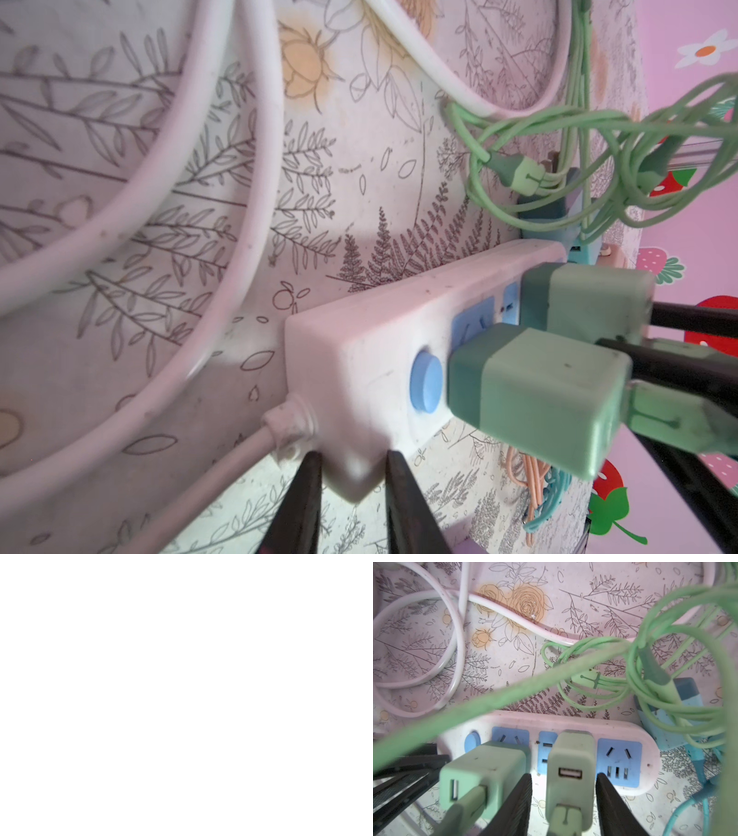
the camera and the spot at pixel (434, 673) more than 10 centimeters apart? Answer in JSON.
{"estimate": true}
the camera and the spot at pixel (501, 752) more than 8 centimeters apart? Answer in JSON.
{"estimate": true}
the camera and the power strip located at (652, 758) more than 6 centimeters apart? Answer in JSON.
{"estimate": true}
